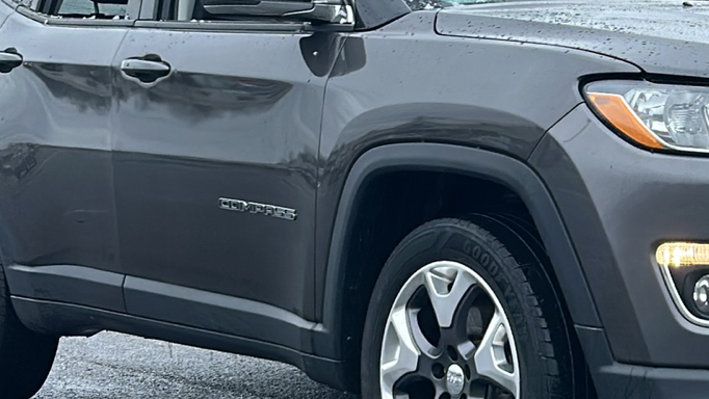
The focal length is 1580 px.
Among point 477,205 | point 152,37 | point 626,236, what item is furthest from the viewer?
point 152,37

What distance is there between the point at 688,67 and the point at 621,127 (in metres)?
0.20

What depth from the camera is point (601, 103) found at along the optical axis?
3.44m

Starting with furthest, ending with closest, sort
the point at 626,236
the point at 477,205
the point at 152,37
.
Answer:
the point at 152,37 > the point at 477,205 > the point at 626,236

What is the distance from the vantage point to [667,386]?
3361 mm

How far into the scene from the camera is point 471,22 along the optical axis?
155 inches

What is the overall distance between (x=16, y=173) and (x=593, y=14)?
8.16ft

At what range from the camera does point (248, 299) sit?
456 centimetres

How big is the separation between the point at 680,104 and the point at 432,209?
95cm

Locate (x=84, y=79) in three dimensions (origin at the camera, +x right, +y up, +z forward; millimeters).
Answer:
(-879, 396, 5291)

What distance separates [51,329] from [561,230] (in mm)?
2596

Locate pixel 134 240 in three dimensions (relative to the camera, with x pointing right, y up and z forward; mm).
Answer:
(-674, -125, 4996)

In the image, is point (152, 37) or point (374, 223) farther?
point (152, 37)

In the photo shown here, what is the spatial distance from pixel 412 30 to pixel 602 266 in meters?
0.96

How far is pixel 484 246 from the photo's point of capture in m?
3.74

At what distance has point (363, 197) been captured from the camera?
409cm

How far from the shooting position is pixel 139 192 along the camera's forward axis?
16.2ft

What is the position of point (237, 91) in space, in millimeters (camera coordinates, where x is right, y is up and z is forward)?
(-330, 307, 4545)

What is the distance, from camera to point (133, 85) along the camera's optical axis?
5004 millimetres

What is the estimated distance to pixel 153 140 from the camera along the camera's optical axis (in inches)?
192

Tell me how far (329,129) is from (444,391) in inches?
30.0

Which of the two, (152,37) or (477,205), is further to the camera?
(152,37)
